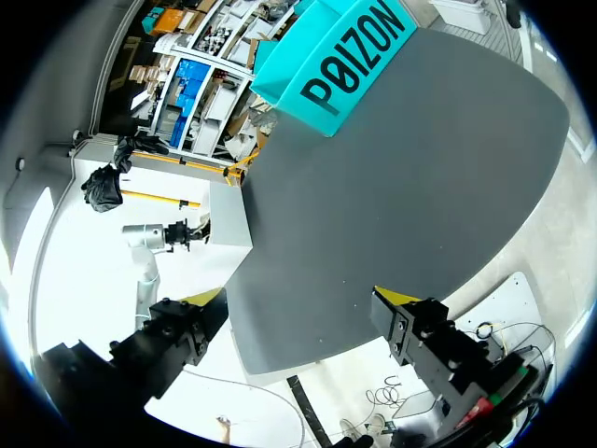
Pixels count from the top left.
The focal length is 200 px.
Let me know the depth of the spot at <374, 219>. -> 31.6 centimetres
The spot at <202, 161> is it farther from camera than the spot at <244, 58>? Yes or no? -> yes
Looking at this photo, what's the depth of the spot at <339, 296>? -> 34.8 centimetres
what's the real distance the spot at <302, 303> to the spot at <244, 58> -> 226.6 centimetres
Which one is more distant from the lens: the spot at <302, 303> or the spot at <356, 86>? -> the spot at <302, 303>
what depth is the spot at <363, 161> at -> 34.5 centimetres
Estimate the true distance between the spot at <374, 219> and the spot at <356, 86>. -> 28.2 centimetres
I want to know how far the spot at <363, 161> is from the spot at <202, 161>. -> 244.7 centimetres
